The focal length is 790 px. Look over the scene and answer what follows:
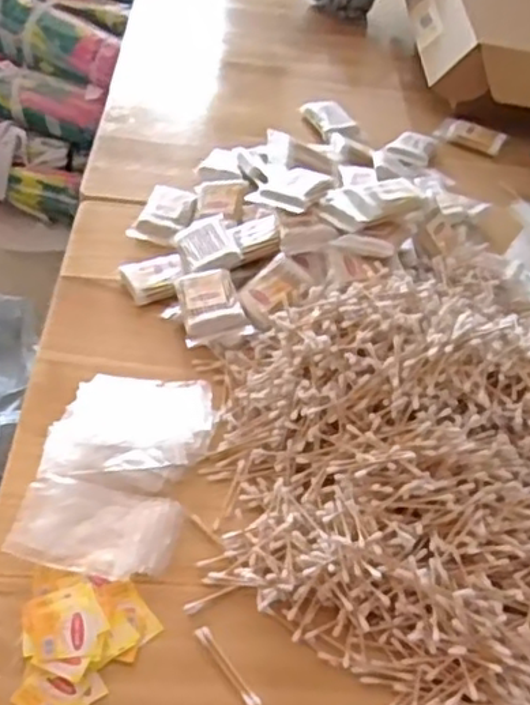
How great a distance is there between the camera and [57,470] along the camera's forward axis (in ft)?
2.042

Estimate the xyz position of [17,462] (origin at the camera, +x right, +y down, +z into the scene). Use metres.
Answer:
(-0.211, 0.093, 0.653)

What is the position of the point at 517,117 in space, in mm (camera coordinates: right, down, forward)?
(312, -289, 1035)

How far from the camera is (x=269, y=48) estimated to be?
48.92 inches

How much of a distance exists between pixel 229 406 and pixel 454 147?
0.518m

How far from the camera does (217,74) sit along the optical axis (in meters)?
1.170

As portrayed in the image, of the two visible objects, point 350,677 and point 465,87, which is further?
point 465,87

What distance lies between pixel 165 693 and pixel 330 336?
12.70 inches

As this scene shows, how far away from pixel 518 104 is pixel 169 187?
0.441 meters

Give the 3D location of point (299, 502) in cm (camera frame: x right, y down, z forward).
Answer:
(2.6, 11.6, 60.1)

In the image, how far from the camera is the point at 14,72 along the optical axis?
1.660 meters

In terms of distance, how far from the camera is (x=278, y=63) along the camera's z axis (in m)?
1.242

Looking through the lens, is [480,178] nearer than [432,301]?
No

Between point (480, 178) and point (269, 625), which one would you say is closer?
point (269, 625)

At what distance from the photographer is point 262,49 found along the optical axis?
1.237m

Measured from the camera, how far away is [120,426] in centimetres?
65.5

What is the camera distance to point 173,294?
0.792 m

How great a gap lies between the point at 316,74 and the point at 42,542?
3.047 feet

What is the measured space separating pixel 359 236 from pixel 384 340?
0.144 metres

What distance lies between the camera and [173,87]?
1134mm

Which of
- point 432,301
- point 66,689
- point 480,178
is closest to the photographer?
point 66,689

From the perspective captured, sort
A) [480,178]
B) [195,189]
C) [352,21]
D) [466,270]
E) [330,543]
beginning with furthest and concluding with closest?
[352,21], [480,178], [195,189], [466,270], [330,543]

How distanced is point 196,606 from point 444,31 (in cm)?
86.5
